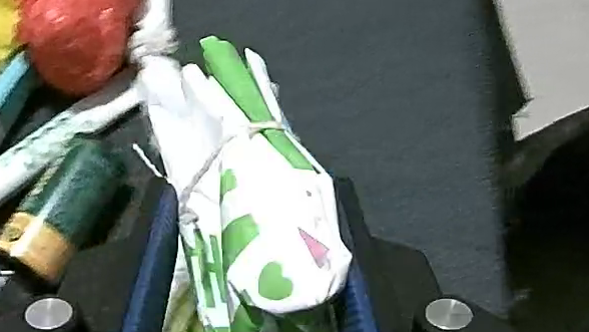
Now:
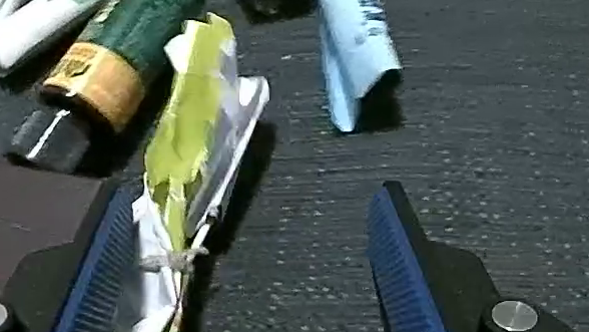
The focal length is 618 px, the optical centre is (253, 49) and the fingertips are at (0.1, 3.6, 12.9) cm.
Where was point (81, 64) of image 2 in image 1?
[18, 231]
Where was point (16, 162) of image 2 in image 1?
out of view
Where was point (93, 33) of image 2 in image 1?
[29, 204]
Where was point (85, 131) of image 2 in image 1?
[25, 287]
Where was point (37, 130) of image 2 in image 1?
out of view
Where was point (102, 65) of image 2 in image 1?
[35, 232]
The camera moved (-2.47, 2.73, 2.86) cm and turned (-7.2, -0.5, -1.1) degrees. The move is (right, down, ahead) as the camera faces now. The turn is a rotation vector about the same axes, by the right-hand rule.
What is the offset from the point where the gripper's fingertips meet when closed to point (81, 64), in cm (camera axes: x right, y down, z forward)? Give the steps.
Same point in image 1: (18, 231)
Lens distortion: too large to triangulate
Depth ≈ 14.4 cm
Right of the camera = (x − centre x) × depth ÷ focal length = (81 − 253) × 14.4 ÷ 618 = -4.0 cm
Down from the camera = (y − centre y) × depth ÷ focal length = (64 − 49) × 14.4 ÷ 618 = 0.3 cm
Offset = (right, down, depth) − fingertips = (-4.0, 0.3, 14.4) − (0.1, 3.6, 12.9) = (-4.1, -3.3, 1.5) cm
Between the fingers? no
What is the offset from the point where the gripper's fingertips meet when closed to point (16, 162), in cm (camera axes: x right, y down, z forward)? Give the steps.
Same point in image 1: out of view, so can't triangulate
Depth ≈ 13.4 cm
Right of the camera ≈ -5.5 cm
Down from the camera ≈ 2.6 cm
Offset = (right, down, depth) − fingertips = (-5.5, 2.6, 13.4) − (0.1, 3.6, 12.9) = (-5.6, -1.0, 0.5) cm
Between the fingers? no
